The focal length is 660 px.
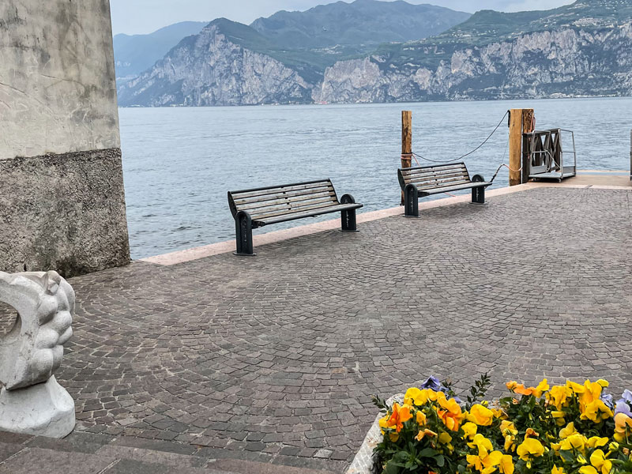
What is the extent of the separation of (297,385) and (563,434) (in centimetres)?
219

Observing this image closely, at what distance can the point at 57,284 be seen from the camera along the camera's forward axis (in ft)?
11.5

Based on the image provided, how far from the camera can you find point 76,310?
234 inches

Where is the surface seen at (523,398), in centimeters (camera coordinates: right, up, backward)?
(80, -62, -256)

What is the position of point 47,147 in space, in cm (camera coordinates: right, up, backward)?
(-272, 91, -674)

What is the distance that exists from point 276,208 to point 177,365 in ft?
14.5

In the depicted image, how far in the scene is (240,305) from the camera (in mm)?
6012

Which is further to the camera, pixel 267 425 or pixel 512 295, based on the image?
pixel 512 295

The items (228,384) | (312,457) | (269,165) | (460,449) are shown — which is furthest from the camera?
(269,165)

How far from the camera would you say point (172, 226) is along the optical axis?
2167 cm

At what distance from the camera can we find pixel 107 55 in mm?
7387

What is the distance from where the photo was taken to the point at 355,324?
5.41 meters

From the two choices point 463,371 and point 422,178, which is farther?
point 422,178

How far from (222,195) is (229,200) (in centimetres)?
2169

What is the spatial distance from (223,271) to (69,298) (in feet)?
12.0

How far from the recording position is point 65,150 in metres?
6.94

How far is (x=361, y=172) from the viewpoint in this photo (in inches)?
1421

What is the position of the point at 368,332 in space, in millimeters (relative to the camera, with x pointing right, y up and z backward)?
(410, -750, -5184)

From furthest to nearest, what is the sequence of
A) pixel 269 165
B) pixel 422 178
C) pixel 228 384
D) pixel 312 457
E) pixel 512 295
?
pixel 269 165
pixel 422 178
pixel 512 295
pixel 228 384
pixel 312 457

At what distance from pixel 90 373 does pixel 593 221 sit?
26.6ft

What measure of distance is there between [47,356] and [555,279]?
5020mm

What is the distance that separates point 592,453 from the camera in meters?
2.03

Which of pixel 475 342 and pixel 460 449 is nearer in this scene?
pixel 460 449
